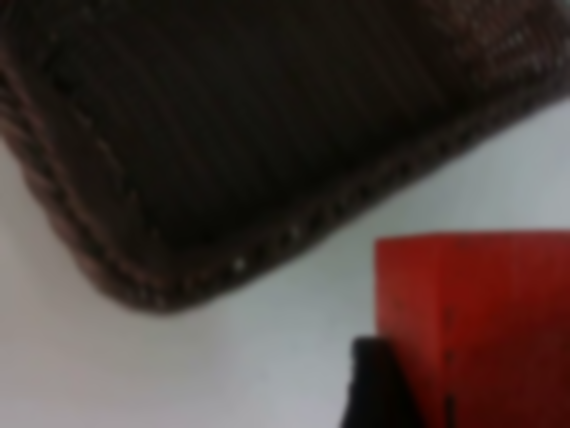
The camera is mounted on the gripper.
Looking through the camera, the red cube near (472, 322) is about 87 mm away.
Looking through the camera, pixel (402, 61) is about 338 mm away.
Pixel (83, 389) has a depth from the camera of 251 mm.
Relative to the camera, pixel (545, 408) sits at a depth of 85 mm.
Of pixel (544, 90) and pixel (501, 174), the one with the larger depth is pixel (501, 174).
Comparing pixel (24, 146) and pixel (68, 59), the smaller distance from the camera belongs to pixel (24, 146).
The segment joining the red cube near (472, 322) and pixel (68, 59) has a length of 262 mm.
